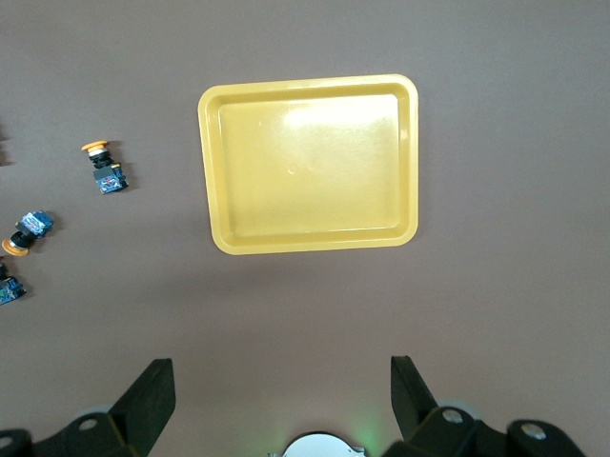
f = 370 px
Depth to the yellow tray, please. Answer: 0.594 metres
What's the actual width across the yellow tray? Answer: 0.329 metres
